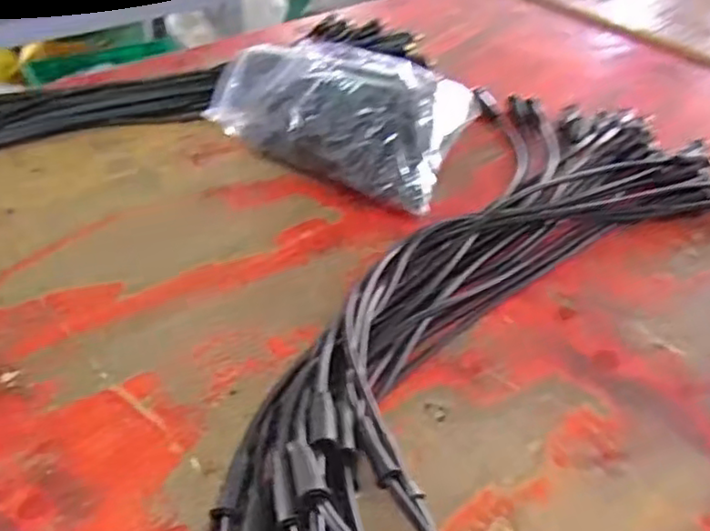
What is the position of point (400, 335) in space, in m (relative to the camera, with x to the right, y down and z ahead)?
(0.048, 0.075, 0.706)

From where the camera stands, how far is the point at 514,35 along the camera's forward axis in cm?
159.2

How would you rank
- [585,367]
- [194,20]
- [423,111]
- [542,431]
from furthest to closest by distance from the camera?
[194,20]
[423,111]
[585,367]
[542,431]

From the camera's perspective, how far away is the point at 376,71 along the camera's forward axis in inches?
37.63

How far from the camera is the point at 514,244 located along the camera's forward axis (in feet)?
2.785

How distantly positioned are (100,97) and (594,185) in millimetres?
769

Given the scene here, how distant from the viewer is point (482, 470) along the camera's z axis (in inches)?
24.02

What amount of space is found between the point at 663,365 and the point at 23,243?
2.493 ft

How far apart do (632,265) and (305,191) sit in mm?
444

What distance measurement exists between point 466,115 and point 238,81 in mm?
338

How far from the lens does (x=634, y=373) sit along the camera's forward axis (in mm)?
710

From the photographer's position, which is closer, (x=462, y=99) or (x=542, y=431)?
(x=542, y=431)

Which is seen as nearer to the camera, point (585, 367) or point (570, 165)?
point (585, 367)

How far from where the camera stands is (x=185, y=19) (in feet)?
7.871

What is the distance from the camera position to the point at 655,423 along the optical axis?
658 mm

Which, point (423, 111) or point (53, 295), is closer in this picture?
point (53, 295)

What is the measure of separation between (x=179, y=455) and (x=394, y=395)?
0.701ft

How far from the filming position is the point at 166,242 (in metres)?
0.822

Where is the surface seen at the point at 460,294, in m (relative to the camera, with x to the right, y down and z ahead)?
(0.123, 0.033, 0.776)

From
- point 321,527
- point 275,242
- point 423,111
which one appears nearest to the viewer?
point 321,527

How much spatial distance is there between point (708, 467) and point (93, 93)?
3.210ft

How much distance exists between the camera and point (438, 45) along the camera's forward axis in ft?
5.196

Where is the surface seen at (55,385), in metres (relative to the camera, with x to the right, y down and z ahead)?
(-0.288, 0.115, 0.640)
